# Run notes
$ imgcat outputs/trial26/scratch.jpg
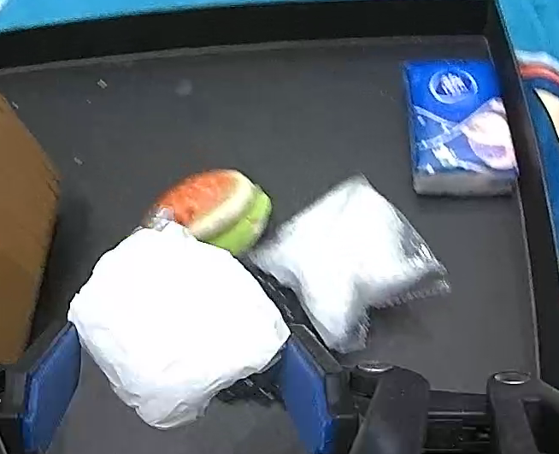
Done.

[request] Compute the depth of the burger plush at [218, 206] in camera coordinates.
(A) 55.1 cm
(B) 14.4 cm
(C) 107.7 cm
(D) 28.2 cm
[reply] D
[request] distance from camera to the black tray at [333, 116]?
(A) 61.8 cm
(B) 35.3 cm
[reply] B
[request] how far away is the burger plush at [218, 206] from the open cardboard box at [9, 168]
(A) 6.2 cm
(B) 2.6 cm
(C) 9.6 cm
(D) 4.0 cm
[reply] C
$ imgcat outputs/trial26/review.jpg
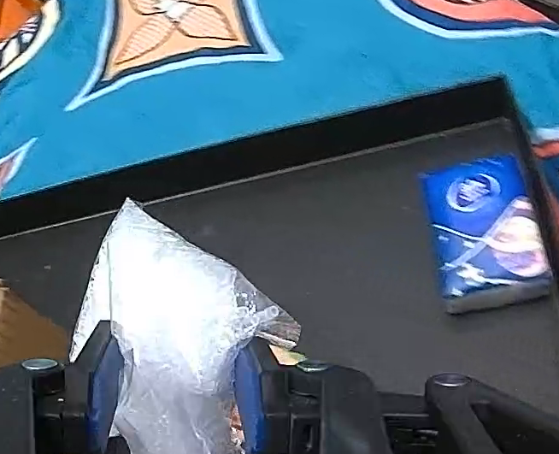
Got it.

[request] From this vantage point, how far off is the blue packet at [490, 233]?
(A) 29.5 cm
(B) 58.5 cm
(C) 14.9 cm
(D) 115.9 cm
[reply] A
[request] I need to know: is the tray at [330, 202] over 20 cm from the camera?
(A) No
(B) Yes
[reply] B
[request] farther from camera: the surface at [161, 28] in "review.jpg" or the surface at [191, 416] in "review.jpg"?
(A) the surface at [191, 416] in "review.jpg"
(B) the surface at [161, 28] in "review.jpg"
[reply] B
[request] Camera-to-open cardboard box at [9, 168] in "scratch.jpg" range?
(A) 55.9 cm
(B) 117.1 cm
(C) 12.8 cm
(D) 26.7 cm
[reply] D
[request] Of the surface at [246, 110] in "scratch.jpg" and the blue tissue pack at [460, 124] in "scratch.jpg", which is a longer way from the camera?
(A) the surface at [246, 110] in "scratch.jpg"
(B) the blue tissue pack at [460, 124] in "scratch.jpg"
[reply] A
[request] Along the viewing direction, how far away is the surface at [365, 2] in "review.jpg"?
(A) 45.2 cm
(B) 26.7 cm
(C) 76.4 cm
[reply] A
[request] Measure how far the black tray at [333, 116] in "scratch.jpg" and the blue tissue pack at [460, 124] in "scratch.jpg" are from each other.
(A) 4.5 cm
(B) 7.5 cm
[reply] B
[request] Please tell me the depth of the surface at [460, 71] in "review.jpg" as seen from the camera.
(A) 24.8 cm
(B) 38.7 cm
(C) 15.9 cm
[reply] B
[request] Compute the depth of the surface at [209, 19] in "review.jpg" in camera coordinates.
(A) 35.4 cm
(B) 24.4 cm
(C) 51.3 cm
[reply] C
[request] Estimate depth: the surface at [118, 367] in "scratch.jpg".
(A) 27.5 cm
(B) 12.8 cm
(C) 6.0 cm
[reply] B
